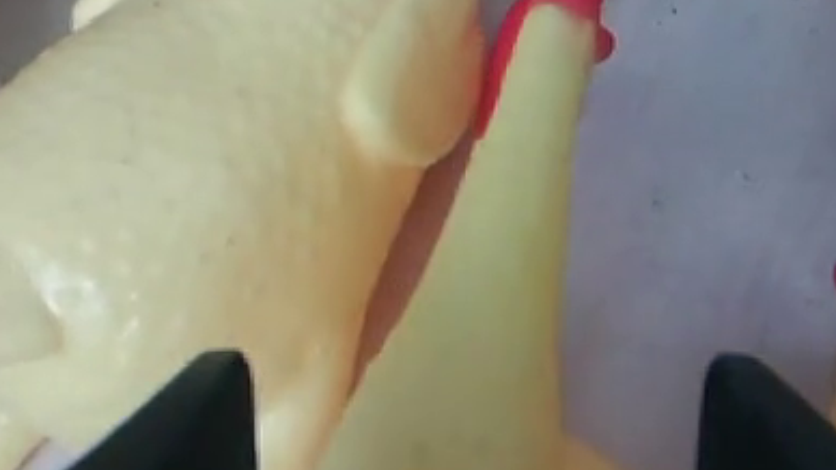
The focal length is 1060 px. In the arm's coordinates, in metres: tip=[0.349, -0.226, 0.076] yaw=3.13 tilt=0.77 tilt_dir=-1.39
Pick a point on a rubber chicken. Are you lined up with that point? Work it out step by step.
Rubber chicken: at (192, 182)
Spot straight below the gripper: (507, 444)
Error right in the image: about -0.052 m
Error up in the image: about 0.043 m
Image right, in the arm's axes = (cos(yaw), sin(yaw)) = (cos(3.13), sin(3.13)) = (-1.000, 0.012)
Image up, in the arm's axes = (-sin(yaw), cos(yaw)) = (-0.012, -1.000)
Move = error right * image right + error up * image up = -0.052 * (-1.000, 0.012) + 0.043 * (-0.012, -1.000) = (0.051, -0.044) m
New position = tip + move = (0.349, -0.226) + (0.051, -0.044) = (0.400, -0.270) m
Length of the move = sqrt(0.051^2 + (-0.044)^2) = 0.067 m
Lined up (within 0.02 m)? 0.067 >= 0.02, so no
